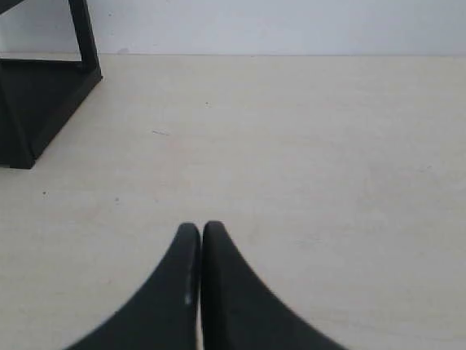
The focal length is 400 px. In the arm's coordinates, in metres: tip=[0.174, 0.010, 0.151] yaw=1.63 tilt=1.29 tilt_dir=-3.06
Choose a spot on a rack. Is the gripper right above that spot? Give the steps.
Rack: at (2, 112)
Spot straight below the gripper: below the picture
Offset right in the picture ≈ -0.210 m
Offset up in the picture ≈ 0.273 m
Picture right, in the arm's axes = (cos(yaw), sin(yaw)) = (cos(1.63), sin(1.63)) = (-0.059, 0.998)
Picture up, in the arm's axes = (-sin(yaw), cos(yaw)) = (-0.998, -0.059)
Move = offset right · picture right + offset up · picture up = -0.210 · (-0.059, 0.998) + 0.273 · (-0.998, -0.059) = (-0.260, -0.226) m
Goal = tip + move = (0.174, 0.010) + (-0.260, -0.226) = (-0.086, -0.216) m
Length of the move = √((-0.260)² + (-0.226)²) = 0.344 m
Lined up (within 0.02 m)? 0.344 ≥ 0.02, so no
